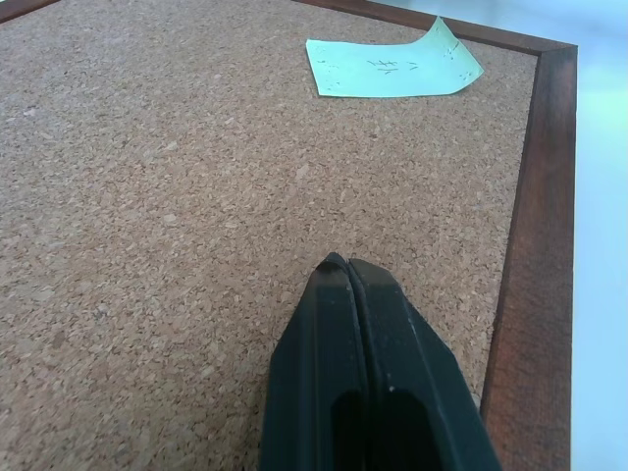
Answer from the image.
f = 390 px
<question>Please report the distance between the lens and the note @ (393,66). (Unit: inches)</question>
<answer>7 in</answer>
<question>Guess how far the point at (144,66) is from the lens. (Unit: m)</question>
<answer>0.17 m</answer>
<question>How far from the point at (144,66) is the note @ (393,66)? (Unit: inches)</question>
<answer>5 in</answer>
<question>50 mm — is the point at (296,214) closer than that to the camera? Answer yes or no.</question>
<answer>no</answer>
